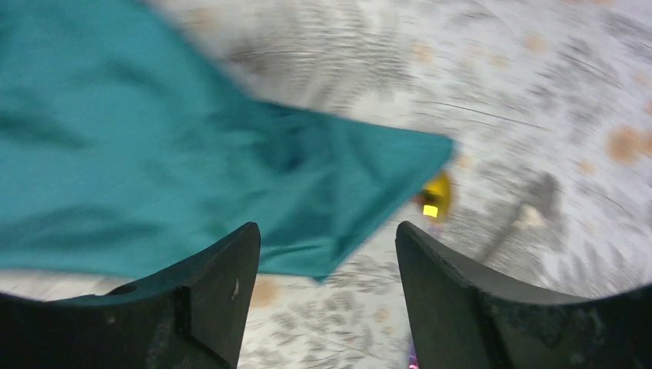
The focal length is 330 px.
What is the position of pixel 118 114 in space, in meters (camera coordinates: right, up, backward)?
(-0.160, 0.056, -0.250)

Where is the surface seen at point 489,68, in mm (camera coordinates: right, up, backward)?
(150, 112, -308)

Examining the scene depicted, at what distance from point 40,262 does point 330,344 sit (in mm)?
250

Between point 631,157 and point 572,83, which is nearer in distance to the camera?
point 572,83

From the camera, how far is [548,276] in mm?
358

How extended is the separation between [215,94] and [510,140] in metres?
0.275

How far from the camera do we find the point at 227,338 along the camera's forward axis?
10.5cm

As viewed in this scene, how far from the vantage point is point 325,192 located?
29.3 centimetres

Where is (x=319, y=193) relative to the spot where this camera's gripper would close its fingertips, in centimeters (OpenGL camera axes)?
(-0.8, 1.4, -14.2)

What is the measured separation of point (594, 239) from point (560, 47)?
8.29 inches

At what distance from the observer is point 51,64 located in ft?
0.778

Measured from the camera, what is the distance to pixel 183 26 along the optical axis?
9.89 inches

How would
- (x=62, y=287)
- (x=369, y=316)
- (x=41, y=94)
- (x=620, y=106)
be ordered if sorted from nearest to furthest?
(x=41, y=94), (x=62, y=287), (x=369, y=316), (x=620, y=106)

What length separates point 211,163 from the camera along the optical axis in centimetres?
26.9

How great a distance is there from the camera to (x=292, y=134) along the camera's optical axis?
0.278 m

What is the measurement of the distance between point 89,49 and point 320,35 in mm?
173

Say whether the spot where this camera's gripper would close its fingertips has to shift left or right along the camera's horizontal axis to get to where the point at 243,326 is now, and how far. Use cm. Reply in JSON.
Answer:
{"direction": "left", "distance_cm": 3.1}

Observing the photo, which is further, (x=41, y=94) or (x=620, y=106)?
(x=620, y=106)

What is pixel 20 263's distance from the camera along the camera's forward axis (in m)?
0.251

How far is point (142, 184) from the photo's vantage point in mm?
261

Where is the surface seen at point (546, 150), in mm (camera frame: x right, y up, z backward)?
(220, 39, -334)

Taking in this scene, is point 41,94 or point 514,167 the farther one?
point 514,167

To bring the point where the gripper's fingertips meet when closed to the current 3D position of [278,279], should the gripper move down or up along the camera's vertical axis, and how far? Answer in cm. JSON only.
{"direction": "down", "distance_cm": 6.3}

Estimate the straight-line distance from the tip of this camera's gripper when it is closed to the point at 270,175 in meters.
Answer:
0.140

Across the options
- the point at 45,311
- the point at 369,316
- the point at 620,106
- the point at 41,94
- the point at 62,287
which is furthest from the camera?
the point at 620,106

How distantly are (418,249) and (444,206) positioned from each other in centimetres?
20.6

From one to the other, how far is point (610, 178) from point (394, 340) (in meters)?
0.291
